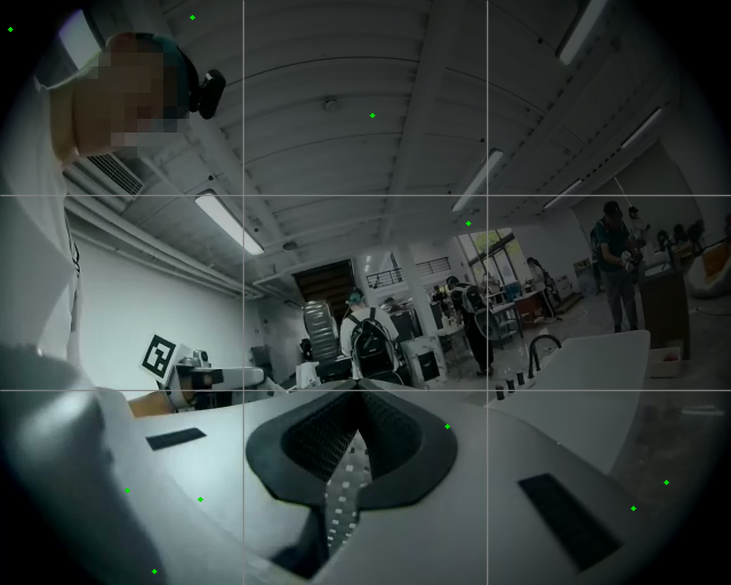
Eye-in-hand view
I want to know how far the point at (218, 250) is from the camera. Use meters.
2.22

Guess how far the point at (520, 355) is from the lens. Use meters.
2.23

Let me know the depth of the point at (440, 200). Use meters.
2.67

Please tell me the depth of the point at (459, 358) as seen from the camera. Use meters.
2.84

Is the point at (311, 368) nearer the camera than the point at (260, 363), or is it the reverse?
point at (311, 368)

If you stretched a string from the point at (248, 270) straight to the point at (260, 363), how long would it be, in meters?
1.98

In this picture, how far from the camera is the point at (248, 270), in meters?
3.07

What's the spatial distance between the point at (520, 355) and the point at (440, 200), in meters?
2.97

